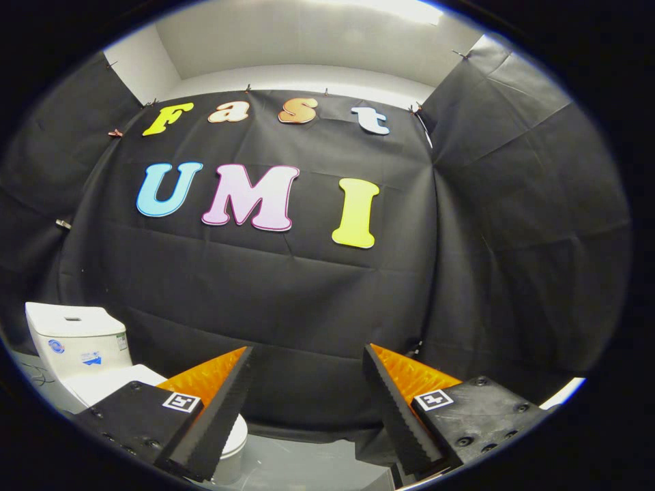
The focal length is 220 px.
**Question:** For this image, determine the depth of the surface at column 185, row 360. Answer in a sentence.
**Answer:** The surface at column 185, row 360 sits about 60.7 centimeters away.

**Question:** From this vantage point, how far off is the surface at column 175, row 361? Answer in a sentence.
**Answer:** That's 59.8 centimeters.

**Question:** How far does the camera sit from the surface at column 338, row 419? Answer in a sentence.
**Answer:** The surface at column 338, row 419 sits about 59.8 centimeters away.

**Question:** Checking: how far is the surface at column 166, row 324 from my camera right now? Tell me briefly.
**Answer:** Looks like 64.0 centimeters.

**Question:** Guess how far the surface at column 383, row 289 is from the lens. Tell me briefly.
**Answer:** 77.7 centimeters from the camera.

